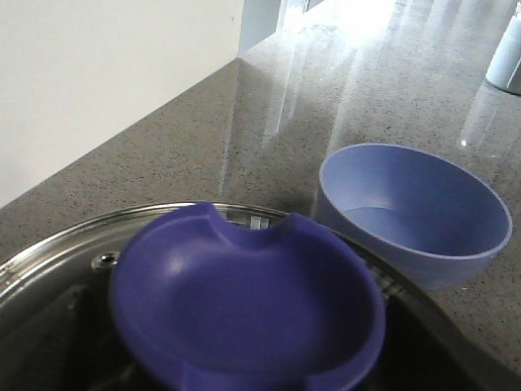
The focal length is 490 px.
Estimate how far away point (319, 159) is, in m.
0.546
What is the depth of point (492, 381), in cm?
7.8
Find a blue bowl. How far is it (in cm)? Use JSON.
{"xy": [398, 199], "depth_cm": 46.0}
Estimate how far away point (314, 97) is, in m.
0.678
